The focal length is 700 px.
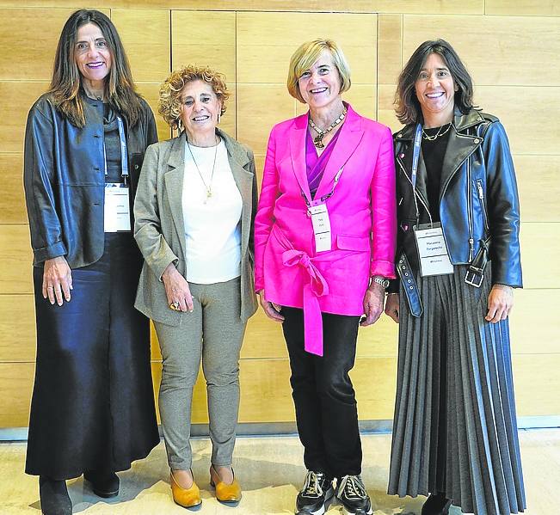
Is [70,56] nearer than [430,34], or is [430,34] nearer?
[70,56]

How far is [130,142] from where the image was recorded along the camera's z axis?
2.66 meters

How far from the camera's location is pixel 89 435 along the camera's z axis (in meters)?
2.67

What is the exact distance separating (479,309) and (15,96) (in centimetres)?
231

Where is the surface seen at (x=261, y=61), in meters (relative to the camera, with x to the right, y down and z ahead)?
(-0.09, -0.93, 3.32)

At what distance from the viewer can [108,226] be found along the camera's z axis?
2.63 meters

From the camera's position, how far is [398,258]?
253 cm

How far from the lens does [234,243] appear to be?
2648mm

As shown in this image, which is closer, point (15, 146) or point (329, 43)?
point (329, 43)

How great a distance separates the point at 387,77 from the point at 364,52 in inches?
6.5

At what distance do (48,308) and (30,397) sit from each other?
3.43ft

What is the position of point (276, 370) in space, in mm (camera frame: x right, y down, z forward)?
(-17, 565, 3504)

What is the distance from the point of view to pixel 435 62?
2.40 meters

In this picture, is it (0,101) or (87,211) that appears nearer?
(87,211)

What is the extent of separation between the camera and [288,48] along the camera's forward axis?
131 inches

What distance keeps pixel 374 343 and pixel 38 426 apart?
165 cm

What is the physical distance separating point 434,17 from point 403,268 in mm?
1485

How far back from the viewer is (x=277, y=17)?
3.30 meters

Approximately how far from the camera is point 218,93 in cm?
264

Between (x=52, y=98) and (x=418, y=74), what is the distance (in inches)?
51.9

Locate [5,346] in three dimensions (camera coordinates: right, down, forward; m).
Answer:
(-1.33, 0.43, 3.39)
